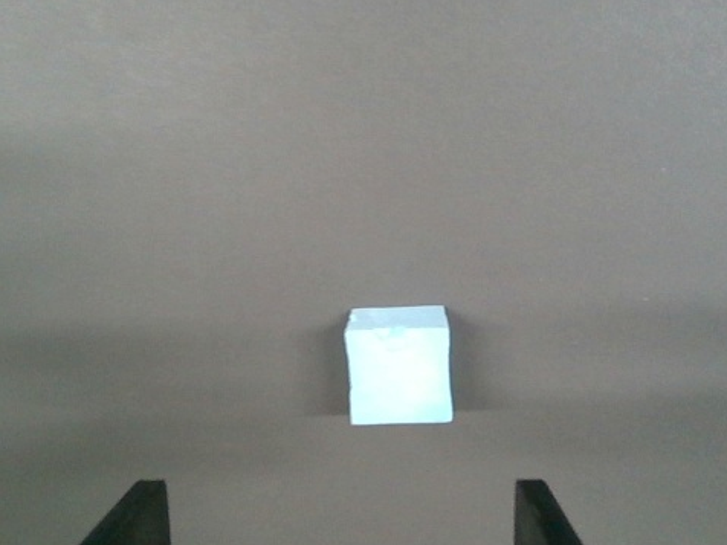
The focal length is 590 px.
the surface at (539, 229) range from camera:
38.4 centimeters.
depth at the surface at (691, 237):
38.1 centimeters.
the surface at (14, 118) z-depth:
38.6 centimeters.
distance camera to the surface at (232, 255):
39.6 centimeters.
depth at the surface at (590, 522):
42.0 centimeters.
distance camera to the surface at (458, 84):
37.1 centimeters.
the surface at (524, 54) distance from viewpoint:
36.6 centimeters.
